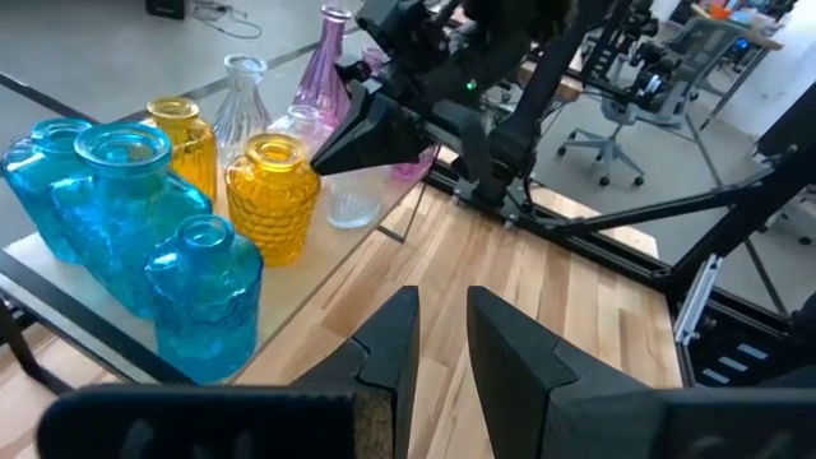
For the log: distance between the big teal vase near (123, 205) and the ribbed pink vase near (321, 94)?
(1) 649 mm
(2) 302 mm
2

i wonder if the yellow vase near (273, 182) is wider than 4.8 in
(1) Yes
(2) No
2

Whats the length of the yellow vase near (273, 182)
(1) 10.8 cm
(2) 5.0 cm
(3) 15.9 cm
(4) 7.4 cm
1

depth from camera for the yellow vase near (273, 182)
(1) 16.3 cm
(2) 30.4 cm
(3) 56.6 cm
2

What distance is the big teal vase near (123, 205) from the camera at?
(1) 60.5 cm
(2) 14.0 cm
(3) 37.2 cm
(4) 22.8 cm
4

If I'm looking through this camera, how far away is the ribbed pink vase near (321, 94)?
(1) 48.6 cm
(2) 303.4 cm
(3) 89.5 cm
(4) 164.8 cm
1

